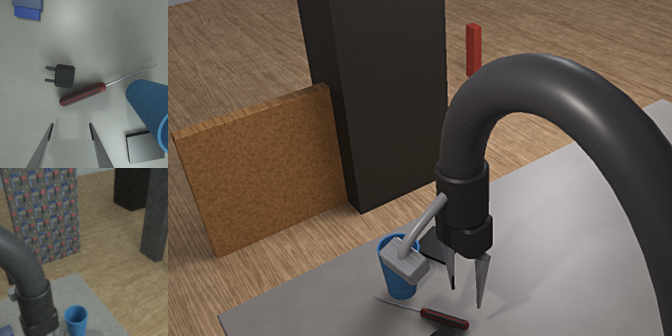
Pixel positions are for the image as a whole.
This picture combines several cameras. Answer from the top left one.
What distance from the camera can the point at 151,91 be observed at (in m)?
0.139

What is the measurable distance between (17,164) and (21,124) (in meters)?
0.097

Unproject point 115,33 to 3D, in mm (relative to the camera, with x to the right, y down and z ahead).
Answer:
(45, -72, 168)

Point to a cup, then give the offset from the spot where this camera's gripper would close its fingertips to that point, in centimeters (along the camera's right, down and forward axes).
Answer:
[158,109], offset (8.8, -3.1, -4.4)

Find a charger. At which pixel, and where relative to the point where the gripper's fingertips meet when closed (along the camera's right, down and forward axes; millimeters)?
(62, 76), offset (-12, -66, 1)

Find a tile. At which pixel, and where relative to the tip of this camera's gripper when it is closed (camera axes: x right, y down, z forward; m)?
(142,147), offset (0.130, 0.067, 0.068)

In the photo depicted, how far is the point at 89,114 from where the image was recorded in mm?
204

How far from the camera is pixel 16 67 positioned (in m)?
0.170

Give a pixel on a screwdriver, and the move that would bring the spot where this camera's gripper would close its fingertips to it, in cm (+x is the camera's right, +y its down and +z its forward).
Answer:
(92,90), offset (3.1, -4.6, 1.7)

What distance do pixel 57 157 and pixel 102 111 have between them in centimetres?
13.3

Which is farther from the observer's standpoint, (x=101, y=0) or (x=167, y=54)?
(x=167, y=54)

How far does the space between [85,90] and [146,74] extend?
10.2 centimetres

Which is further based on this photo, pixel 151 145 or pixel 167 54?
pixel 151 145

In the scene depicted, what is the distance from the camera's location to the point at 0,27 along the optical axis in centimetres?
15.2

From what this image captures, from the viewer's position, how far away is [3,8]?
0.480ft

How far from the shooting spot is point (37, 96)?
0.187 m

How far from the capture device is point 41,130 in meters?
0.207

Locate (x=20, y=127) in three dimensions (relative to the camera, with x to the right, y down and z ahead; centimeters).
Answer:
(-11.5, 8.0, 20.2)

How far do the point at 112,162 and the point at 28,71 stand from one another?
0.793 feet

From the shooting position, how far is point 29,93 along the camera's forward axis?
0.184m
